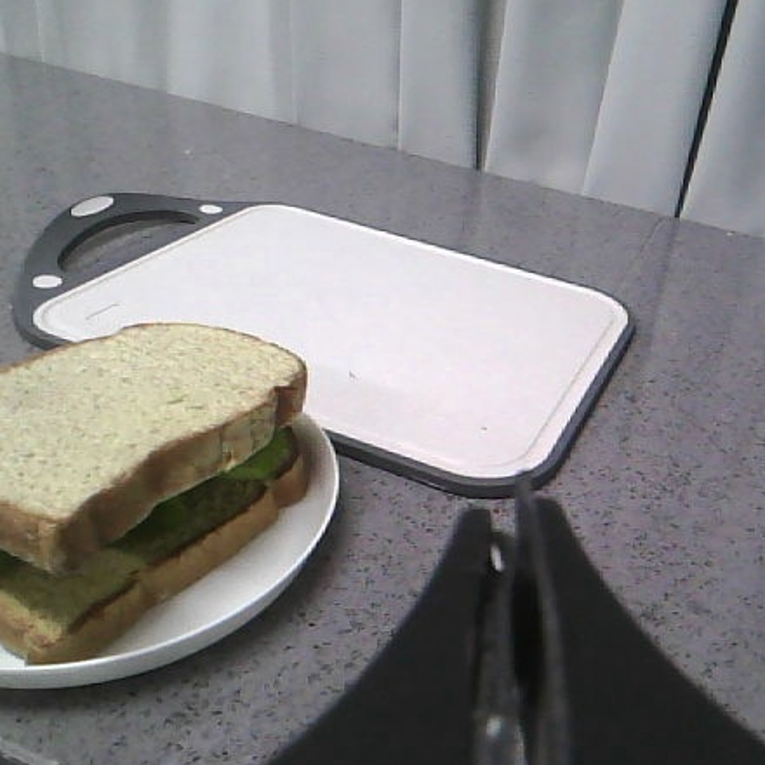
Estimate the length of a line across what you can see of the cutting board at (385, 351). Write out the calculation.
Real size ≈ 36.1 cm
Edges: (30, 251), (589, 409)
Apparent size = √((589 - 30)² + (409 - 251)²) = 581 px
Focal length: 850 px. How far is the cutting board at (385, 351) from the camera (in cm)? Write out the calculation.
Distance = focal length · real size / apparent size = 850 · 36.1 / 581 = 52.8 cm
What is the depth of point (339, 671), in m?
0.308
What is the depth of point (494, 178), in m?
0.818
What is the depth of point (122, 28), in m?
0.908
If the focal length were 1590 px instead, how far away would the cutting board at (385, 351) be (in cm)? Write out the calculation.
Distance = focal length · real size / apparent size = 1590 · 36.1 / 581 = 98.8 cm
